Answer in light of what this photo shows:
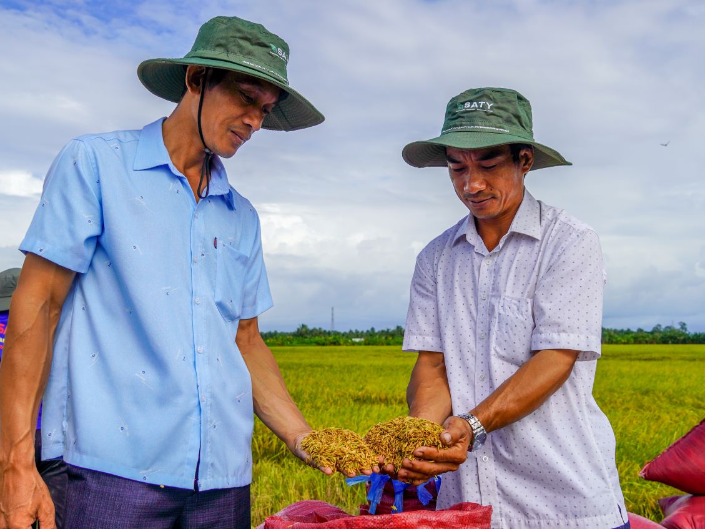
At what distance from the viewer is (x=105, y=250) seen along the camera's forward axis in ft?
6.61

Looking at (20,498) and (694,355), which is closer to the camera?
(20,498)

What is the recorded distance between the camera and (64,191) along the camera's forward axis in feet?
6.45

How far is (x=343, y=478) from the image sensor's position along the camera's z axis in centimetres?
475

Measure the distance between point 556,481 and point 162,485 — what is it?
1.16 metres

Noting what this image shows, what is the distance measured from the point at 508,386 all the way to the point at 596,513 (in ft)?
1.52

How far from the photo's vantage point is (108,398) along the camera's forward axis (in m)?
1.96

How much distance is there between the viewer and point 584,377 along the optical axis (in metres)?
2.33

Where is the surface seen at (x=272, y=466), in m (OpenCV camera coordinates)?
(-0.58, 1.46, 5.31)

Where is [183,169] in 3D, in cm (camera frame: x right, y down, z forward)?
(-50, -28, 217)

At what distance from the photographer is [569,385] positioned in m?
2.30

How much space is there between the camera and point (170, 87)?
7.87 feet

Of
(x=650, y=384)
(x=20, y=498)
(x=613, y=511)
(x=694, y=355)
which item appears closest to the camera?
(x=20, y=498)

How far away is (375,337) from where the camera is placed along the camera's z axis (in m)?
33.8

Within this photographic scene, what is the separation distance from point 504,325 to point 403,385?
28.4ft

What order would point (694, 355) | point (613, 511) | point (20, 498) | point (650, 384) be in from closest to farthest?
1. point (20, 498)
2. point (613, 511)
3. point (650, 384)
4. point (694, 355)

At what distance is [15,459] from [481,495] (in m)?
1.35

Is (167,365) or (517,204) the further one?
(517,204)

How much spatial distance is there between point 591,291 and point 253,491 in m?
3.12

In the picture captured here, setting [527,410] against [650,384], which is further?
[650,384]

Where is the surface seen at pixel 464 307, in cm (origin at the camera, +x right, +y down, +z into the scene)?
(37, 14, 242)

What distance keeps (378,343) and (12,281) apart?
2810cm

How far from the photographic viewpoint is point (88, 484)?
1.94m
